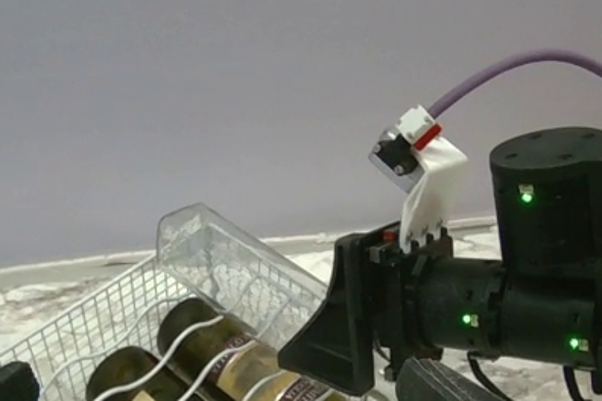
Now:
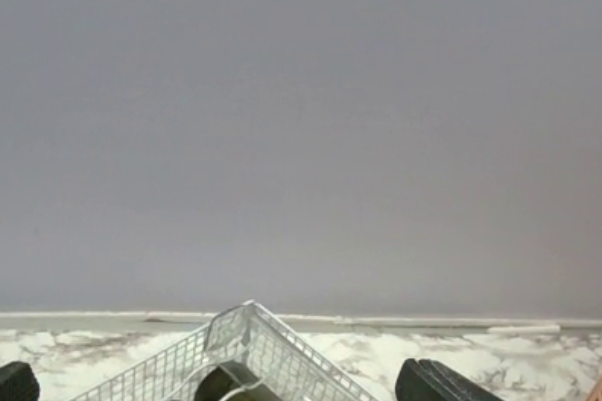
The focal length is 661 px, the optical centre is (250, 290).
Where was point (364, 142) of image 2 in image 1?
[315, 21]
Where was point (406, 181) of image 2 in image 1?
[373, 63]
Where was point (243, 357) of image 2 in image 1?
[204, 284]
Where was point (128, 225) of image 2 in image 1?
[62, 158]
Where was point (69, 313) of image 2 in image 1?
[19, 267]
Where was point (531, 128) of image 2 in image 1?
out of view
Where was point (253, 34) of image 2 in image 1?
out of view
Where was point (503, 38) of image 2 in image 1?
out of view
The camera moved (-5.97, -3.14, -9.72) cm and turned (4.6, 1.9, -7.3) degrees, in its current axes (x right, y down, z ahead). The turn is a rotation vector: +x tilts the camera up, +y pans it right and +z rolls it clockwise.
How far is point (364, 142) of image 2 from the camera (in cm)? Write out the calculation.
In image 1: (315, 21)
Lens distortion: small
Corrected for the turn = (315, 21) rotated by (-4.6, -1.9, 7.3) degrees = (321, 90)
Disparity in y = 90 - 142 = -52 px
Pixels from centre = 90 - 290 = -200 px
Depth = (focal length × move down - pixels from centre × move ahead) / disparity = (661 × (-3.14) - (-200) × (-9.72)) / (-52) = (-2075.54 - 1944) / (-52) = -4019.54 / (-52) = 77.3 cm
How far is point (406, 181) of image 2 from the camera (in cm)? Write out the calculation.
In image 1: (373, 63)
Lens distortion: small
Corrected for the turn = (373, 63) rotated by (-4.6, -1.9, 7.3) degrees = (372, 137)
Disparity in y = 137 - 181 = -44 px
Pixels from centre = 137 - 290 = -153 px
Depth = (focal length × move down - pixels from centre × move ahead) / disparity = (661 × (-3.14) - (-153) × (-9.72)) / (-44) = (-2075.54 - 1487.16) / (-44) = -3562.7 / (-44) = 81.0 cm
